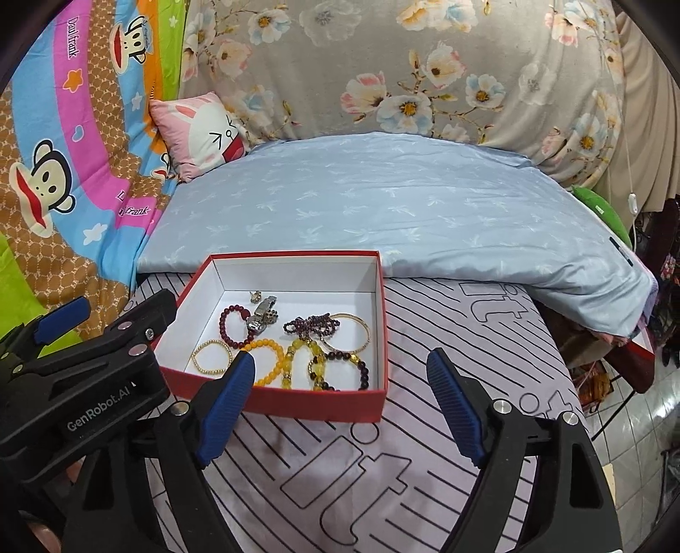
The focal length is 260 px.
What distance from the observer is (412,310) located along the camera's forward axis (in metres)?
0.319

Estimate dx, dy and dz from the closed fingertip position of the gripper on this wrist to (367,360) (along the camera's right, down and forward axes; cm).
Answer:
(2.7, 4.2, 14.0)

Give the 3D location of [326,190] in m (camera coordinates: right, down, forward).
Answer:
(-0.033, -0.210, 0.551)

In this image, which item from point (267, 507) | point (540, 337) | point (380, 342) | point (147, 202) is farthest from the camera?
point (147, 202)

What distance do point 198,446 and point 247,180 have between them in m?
0.713

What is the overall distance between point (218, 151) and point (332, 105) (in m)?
0.468

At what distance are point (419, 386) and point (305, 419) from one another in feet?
0.378

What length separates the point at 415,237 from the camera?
0.390 meters

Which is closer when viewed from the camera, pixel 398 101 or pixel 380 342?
pixel 380 342

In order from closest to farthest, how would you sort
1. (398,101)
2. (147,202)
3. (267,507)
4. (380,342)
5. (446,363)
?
(446,363) → (267,507) → (380,342) → (147,202) → (398,101)

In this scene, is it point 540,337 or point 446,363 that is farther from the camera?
point 540,337

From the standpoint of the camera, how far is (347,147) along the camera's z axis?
846 mm

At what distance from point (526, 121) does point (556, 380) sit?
1.008 m

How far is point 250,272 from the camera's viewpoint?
340 mm

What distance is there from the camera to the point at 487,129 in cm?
81.2

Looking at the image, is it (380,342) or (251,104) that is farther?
(251,104)

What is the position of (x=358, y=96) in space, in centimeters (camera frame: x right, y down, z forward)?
(6.4, -72.0, 81.3)

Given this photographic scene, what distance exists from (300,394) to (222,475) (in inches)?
4.70

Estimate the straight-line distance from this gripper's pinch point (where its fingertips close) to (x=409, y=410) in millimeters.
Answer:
138

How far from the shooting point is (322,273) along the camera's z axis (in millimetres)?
335

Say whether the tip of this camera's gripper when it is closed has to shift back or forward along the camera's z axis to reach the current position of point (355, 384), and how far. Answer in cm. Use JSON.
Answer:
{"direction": "forward", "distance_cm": 11.8}

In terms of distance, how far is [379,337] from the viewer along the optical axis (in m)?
0.262

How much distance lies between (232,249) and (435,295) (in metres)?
0.310

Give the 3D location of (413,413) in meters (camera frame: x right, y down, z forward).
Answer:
(0.067, 0.118, 0.219)

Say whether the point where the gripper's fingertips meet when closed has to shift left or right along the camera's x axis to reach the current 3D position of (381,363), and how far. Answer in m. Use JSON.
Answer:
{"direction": "right", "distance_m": 0.033}

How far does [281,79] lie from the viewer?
29.97 inches

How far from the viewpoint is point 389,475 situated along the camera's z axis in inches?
6.97
